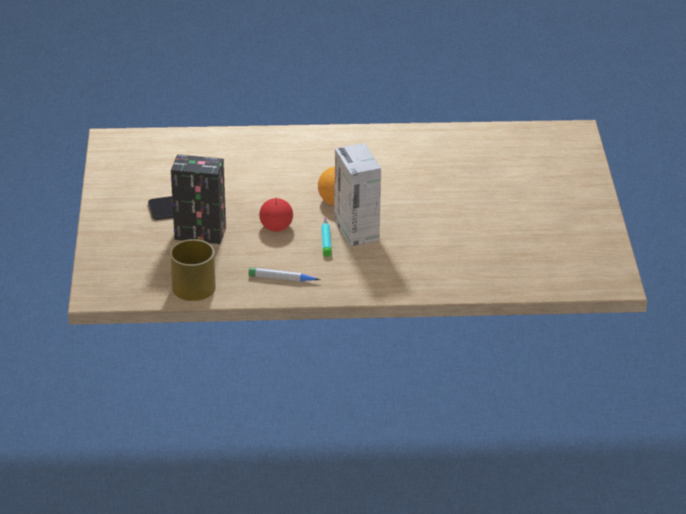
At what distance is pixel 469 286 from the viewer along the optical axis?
353.6 cm

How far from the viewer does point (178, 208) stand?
3.601 meters

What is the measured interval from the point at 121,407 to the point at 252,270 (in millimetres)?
990

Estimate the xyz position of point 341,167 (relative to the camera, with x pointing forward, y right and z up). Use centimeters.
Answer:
(358.3, -0.2, 17.1)

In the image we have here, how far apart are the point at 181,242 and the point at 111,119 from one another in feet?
6.533

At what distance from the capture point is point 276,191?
3785mm

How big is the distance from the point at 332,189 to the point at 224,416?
0.894 meters

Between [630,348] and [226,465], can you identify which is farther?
[630,348]

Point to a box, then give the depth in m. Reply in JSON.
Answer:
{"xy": [199, 198], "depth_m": 3.581}

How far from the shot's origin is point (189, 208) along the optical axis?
3.597 m

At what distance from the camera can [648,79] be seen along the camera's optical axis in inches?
221.53

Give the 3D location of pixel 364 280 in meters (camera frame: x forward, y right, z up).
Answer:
(3.548, 0.041, -0.045)

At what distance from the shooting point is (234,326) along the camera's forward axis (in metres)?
4.659

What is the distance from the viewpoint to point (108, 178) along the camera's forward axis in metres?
3.819

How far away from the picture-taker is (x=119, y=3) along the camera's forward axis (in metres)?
5.980

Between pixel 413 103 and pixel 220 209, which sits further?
pixel 413 103

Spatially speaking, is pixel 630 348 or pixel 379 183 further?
pixel 630 348

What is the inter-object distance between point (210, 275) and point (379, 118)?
6.692 feet
